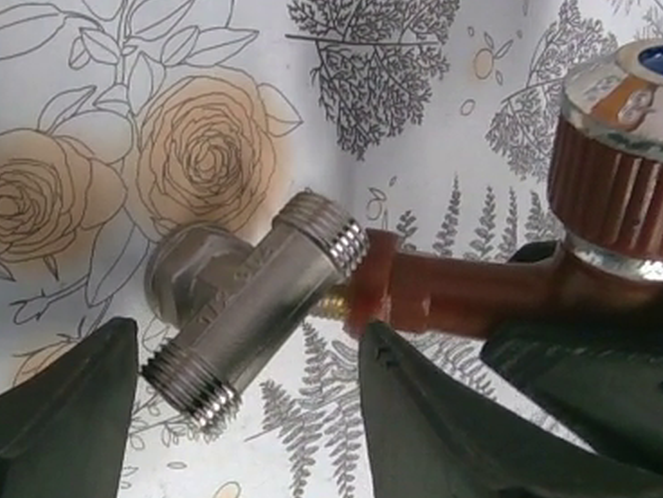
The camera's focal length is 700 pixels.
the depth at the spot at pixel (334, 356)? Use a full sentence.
By my estimate, the spot at pixel (334, 356) is 7.9 inches from the camera.
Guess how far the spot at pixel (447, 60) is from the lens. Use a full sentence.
The camera's distance to the spot at pixel (447, 60) comes out to 7.9 inches.
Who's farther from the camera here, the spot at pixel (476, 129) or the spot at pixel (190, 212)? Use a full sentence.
Ranking the spot at pixel (476, 129) and the spot at pixel (190, 212) by depth, the farther comes out as the spot at pixel (476, 129).
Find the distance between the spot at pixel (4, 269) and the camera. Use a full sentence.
The scene depth at the spot at pixel (4, 269) is 5.1 inches.
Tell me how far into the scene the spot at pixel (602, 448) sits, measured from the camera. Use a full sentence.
The z-distance from the camera to the spot at pixel (602, 448) is 6.3 inches.
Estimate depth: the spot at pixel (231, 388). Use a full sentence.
The estimated depth of the spot at pixel (231, 388) from the camera is 5.3 inches.
